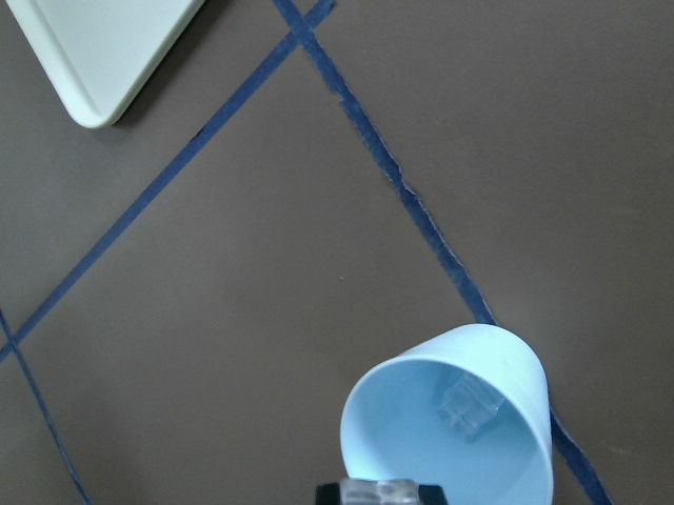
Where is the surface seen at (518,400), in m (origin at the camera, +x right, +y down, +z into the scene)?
(0.058, 0.048, 0.157)

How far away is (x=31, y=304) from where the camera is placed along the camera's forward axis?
1.413ft

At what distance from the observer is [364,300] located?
27.1 centimetres

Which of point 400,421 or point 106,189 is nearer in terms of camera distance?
point 400,421

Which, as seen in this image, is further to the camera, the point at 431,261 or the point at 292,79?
the point at 292,79

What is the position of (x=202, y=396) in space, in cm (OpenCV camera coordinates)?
(-9.5, 10.2, 34.2)

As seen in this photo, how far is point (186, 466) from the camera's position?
0.359m

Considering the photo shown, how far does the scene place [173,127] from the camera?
1.060 feet

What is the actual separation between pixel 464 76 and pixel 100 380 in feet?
1.169

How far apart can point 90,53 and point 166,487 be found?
328 millimetres

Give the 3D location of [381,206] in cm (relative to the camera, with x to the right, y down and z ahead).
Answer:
(2.3, -2.4, 25.9)

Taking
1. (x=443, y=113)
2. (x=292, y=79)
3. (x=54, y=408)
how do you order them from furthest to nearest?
(x=54, y=408), (x=292, y=79), (x=443, y=113)

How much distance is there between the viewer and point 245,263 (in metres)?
0.308

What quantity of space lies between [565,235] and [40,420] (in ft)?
1.533

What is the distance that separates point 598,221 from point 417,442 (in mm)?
125

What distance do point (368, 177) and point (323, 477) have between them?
0.606 ft

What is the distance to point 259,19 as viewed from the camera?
28.1 cm

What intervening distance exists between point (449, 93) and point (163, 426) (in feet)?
1.010

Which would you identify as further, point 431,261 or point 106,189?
point 106,189

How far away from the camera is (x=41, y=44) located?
364mm

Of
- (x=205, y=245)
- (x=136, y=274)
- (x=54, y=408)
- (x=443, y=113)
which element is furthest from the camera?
(x=54, y=408)

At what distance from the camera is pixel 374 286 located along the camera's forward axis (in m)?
0.267

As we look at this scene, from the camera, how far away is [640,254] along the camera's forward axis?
205mm
